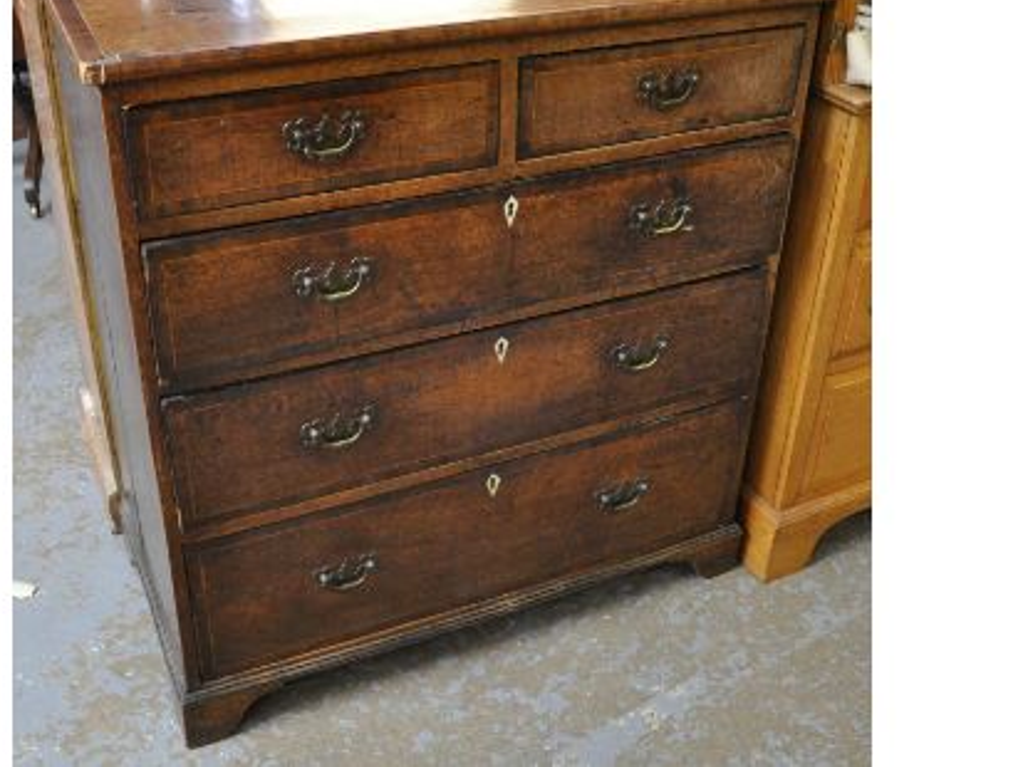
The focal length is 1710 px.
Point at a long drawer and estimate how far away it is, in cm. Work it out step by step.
Position in the image: (457, 261)
Opposite edges: (154, 320), (783, 191)
Apparent size = sqrt((783 - 154)**2 + (320 - 191)**2) = 642 px
True size ~ 86.1 cm
Depth = focal length * true size / apparent size = 1710 * 86.1 / 642 = 229.3 cm
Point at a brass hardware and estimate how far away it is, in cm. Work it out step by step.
Position in the image: (325, 137)
Opposite edges: (288, 142), (365, 129)
Apparent size = sqrt((365 - 288)**2 + (142 - 129)**2) = 78 px
True size ~ 9.7 cm
Depth = focal length * true size / apparent size = 1710 * 9.7 / 78 = 212.7 cm
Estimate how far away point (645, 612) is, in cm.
278.2
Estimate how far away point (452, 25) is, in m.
2.135
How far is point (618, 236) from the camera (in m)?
2.404
